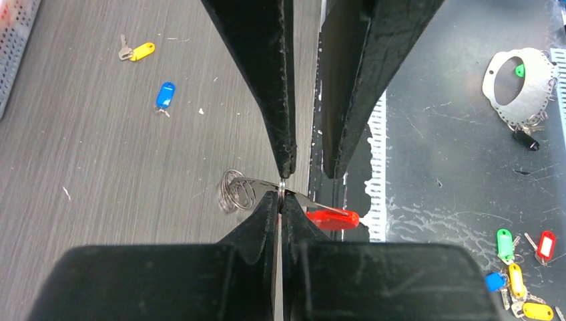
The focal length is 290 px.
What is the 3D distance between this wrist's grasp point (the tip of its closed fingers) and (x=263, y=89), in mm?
84

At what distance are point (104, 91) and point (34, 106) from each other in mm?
111

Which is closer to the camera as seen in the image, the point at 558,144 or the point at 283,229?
the point at 283,229

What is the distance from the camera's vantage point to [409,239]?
45.8 cm

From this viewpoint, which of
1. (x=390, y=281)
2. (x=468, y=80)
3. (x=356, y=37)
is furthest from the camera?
(x=468, y=80)

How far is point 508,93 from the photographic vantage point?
537 mm

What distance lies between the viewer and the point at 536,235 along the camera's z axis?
474mm

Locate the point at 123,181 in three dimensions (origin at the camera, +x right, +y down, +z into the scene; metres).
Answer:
(-0.250, 0.030, 0.451)

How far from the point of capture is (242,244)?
81mm

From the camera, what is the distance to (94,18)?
517 millimetres

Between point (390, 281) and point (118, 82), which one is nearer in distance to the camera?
point (390, 281)

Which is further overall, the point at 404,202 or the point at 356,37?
the point at 404,202

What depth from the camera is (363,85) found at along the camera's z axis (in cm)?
7.6

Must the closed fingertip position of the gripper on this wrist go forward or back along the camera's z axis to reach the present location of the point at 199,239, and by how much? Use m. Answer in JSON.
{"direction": "forward", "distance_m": 0.289}

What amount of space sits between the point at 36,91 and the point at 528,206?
2.795ft

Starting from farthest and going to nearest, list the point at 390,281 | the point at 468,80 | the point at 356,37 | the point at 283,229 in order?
the point at 468,80, the point at 283,229, the point at 356,37, the point at 390,281

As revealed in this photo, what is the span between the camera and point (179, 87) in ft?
1.628

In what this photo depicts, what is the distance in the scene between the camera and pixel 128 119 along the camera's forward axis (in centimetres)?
47.6

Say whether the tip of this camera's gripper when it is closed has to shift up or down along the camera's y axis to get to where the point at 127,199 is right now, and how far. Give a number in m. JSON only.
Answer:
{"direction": "down", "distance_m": 0.040}

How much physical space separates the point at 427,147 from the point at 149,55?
1.688 feet

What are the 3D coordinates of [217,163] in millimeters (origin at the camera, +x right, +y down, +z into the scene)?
(-105, 2, 469)

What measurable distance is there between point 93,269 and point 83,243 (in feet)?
1.612

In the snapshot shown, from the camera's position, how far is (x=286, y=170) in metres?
0.106

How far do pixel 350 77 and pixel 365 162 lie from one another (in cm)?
42.7

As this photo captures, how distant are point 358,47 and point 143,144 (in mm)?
469

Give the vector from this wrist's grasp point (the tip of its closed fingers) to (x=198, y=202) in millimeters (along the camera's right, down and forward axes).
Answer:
(-130, 46, 302)

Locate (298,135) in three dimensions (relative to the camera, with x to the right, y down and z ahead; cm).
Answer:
(2.7, -4.6, 49.0)
